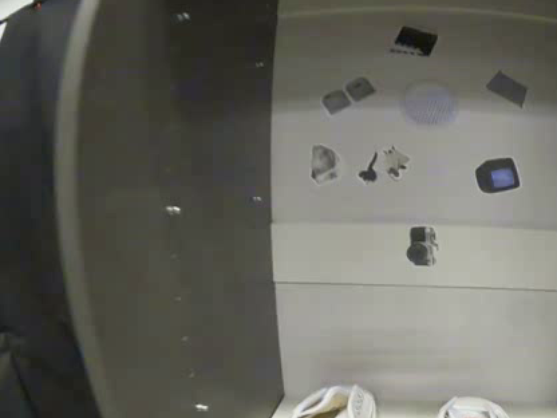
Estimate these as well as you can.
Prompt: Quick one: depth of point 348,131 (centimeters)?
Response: 46.6 cm

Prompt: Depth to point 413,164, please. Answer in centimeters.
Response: 44.4 cm

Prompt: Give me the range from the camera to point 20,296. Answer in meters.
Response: 0.818 m

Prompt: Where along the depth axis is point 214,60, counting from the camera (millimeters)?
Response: 343 mm

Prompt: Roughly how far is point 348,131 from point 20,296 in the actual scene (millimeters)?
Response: 773 mm

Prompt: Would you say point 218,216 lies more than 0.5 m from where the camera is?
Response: no

